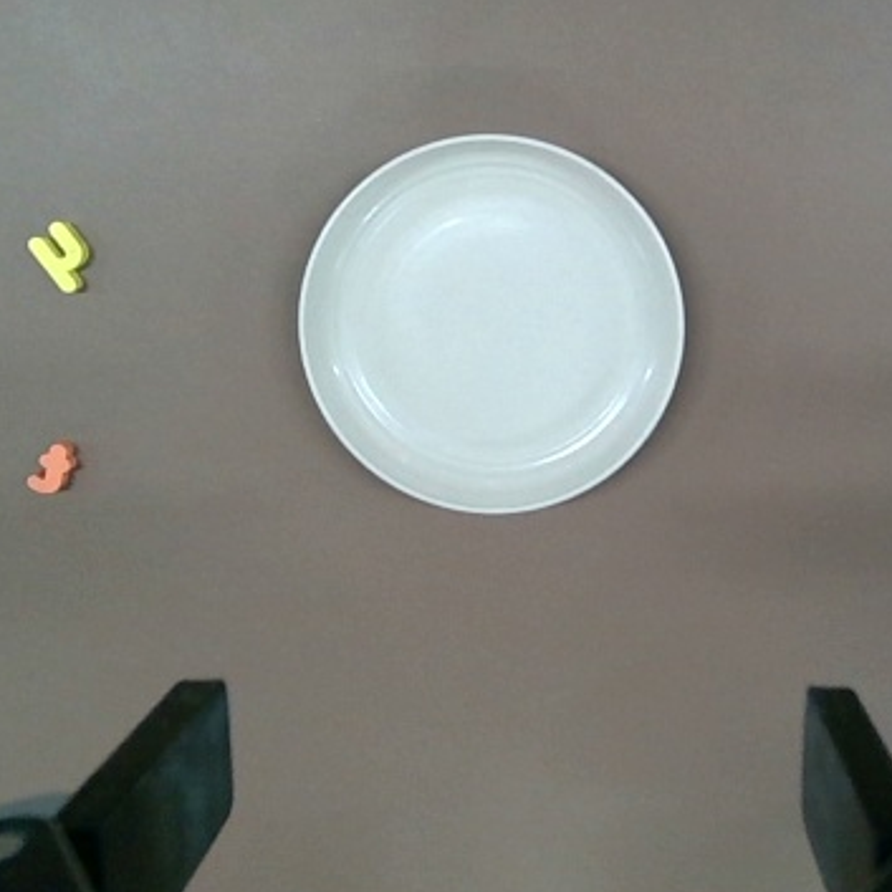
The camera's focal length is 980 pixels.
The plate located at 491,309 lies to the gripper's left.
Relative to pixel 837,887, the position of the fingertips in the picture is higher.
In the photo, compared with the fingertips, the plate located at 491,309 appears higher.
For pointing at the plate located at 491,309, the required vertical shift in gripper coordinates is up.
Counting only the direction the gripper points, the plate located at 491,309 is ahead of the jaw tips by 36.6 centimeters.
